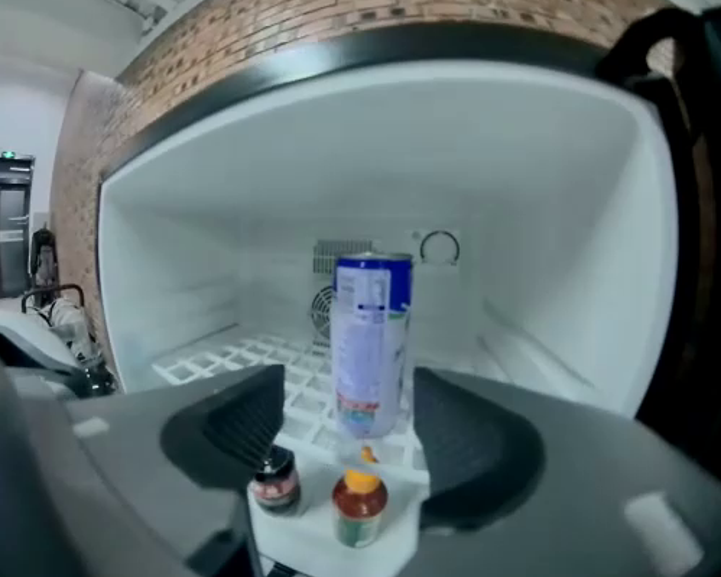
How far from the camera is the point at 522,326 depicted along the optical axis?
0.139 m

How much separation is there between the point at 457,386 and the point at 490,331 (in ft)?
0.542

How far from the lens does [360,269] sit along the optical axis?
120 millimetres

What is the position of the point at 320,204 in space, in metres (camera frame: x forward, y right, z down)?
(0.218, -0.043, -0.089)

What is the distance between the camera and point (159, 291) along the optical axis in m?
0.194

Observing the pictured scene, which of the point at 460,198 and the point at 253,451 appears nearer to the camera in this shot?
the point at 253,451

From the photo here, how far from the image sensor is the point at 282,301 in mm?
313

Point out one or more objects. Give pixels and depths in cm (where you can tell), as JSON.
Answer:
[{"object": "black lid jar", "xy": [273, 480]}, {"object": "orange-capped bottle", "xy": [359, 508]}, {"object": "tall blue-and-white can", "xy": [370, 344], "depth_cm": 12.6}]

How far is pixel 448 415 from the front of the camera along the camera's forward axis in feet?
0.224

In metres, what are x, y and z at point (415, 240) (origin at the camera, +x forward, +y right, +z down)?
(0.251, 0.066, -0.056)

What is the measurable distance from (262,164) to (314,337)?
0.241 metres

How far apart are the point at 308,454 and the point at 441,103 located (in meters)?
0.201

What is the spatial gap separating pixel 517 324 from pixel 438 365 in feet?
0.440

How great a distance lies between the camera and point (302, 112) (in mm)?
65

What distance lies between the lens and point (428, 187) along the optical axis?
14.6 centimetres

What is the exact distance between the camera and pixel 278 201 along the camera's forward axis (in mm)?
205

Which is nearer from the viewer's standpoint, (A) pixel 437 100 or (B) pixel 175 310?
(A) pixel 437 100

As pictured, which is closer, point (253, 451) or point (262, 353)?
point (253, 451)
